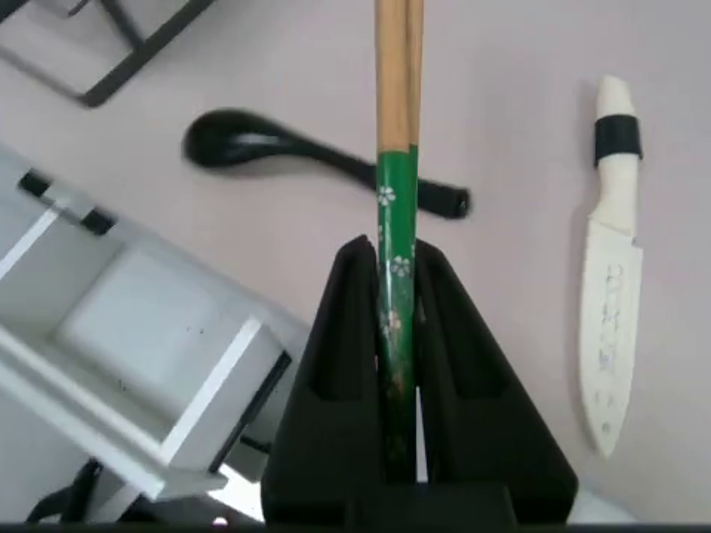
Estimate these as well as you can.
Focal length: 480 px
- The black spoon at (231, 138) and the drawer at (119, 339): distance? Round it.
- 53 cm
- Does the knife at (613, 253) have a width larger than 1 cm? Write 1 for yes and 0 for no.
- 1
